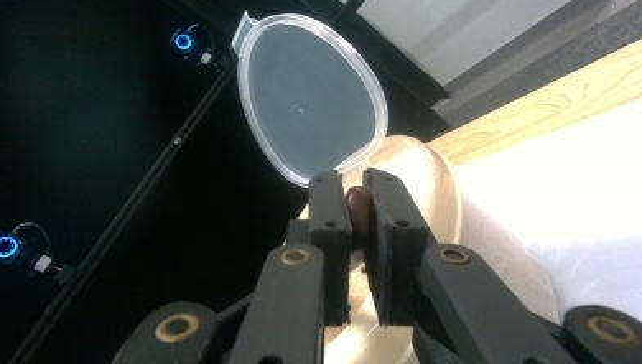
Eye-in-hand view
(1) Relative to the camera, is the spot at x=550, y=53 nearer than the spot at x=74, y=331? (yes/no)
Solution: no
(2) Relative to the camera, is the spot at x=178, y=247 nearer than the spot at x=576, y=5? (yes/no)
Solution: yes
(3) What's the camera's distance to the spot at x=619, y=42 in meters? Roughly is fine.
Solution: 1.3m
